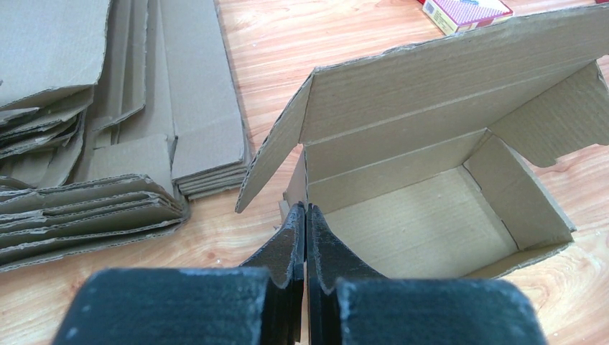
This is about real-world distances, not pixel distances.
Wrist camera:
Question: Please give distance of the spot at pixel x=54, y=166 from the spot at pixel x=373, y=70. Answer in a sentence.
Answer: The direct distance between the spot at pixel x=54, y=166 and the spot at pixel x=373, y=70 works out to 241mm.

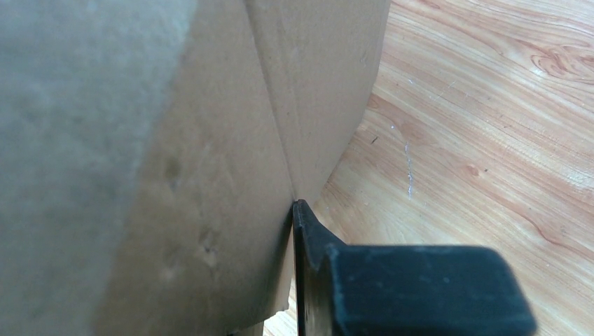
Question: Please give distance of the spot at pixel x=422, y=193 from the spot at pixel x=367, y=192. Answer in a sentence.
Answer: The direct distance between the spot at pixel x=422, y=193 and the spot at pixel x=367, y=192 works out to 38mm.

